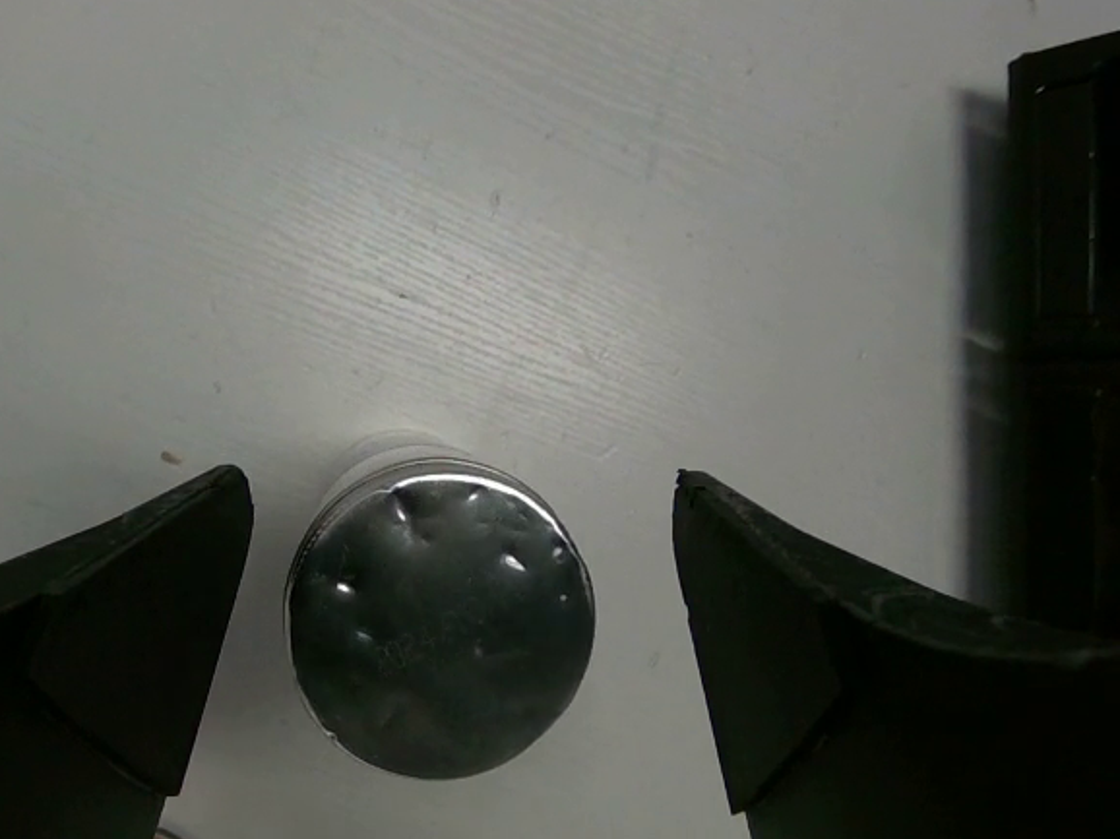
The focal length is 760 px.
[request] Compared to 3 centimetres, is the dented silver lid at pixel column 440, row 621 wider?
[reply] Yep
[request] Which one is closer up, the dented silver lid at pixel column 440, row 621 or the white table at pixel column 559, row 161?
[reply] The dented silver lid
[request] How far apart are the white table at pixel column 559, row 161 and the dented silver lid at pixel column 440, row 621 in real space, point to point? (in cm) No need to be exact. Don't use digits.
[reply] Twenty-one centimetres
